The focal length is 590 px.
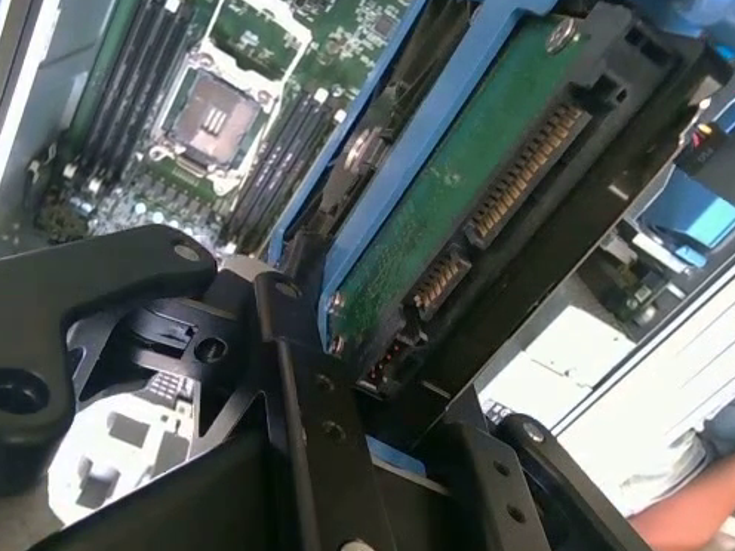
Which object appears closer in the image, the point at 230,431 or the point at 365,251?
the point at 230,431

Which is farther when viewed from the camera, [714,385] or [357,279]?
[714,385]

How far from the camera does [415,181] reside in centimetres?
11.9

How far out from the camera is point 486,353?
10.4 centimetres

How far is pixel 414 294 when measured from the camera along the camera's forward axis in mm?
106

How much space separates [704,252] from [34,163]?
45.7 cm

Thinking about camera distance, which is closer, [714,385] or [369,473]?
[369,473]

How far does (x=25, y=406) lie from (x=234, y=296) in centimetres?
5.1

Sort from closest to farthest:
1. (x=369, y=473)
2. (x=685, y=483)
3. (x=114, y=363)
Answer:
(x=369, y=473)
(x=114, y=363)
(x=685, y=483)

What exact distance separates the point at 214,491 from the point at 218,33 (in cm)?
41.4

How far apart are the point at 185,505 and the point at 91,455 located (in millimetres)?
659

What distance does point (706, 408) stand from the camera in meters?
0.678

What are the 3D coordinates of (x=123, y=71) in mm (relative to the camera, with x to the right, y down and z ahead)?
(-181, -151, 429)

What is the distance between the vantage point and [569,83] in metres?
0.089

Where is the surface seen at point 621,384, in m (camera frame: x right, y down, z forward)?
(0.175, 0.076, 0.413)

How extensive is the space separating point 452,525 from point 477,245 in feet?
0.147

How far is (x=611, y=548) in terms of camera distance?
97 millimetres

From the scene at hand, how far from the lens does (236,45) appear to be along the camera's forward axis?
42.8cm

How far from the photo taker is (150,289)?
0.094m

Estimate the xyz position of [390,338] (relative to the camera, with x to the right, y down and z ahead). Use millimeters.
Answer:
(4, 12, 107)

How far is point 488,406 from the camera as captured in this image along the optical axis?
0.415 m

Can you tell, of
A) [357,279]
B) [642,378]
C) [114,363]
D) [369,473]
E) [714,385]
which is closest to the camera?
[369,473]

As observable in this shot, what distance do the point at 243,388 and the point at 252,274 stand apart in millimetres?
31
